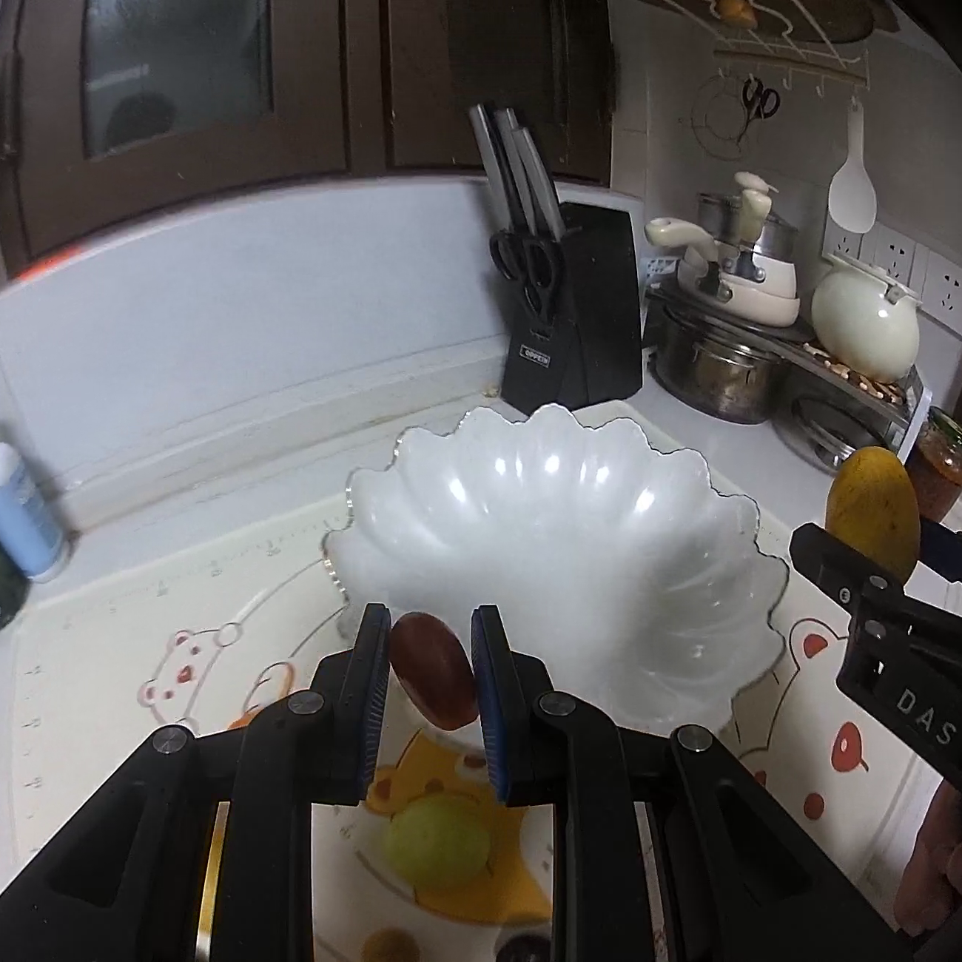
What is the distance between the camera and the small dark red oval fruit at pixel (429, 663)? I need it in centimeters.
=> Its depth is about 10.8 centimeters.
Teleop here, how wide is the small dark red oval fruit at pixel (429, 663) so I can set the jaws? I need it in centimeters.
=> Roughly 1.8 centimeters.
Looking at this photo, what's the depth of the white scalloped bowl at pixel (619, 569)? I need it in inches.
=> 12.1 inches or so.
